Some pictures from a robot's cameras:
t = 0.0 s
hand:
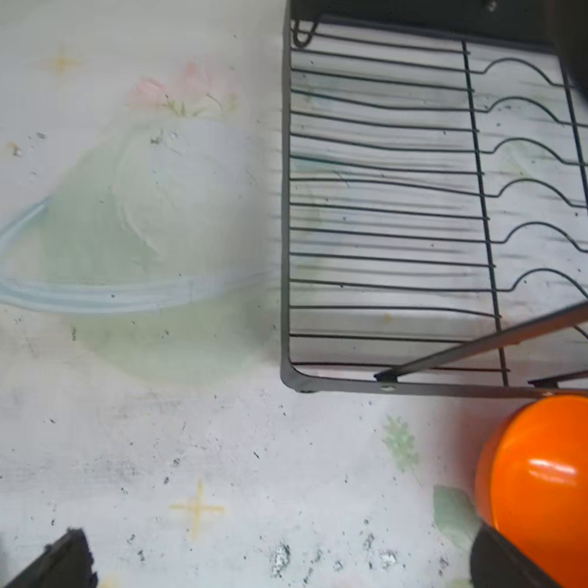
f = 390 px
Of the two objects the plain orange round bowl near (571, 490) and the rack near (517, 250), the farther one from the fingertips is the rack.
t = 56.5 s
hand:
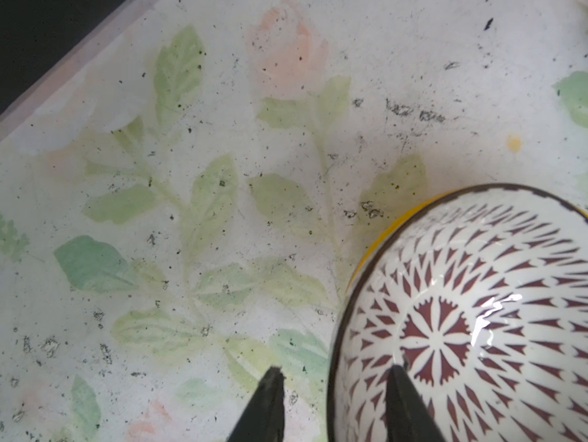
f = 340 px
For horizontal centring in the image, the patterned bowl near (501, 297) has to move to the left.
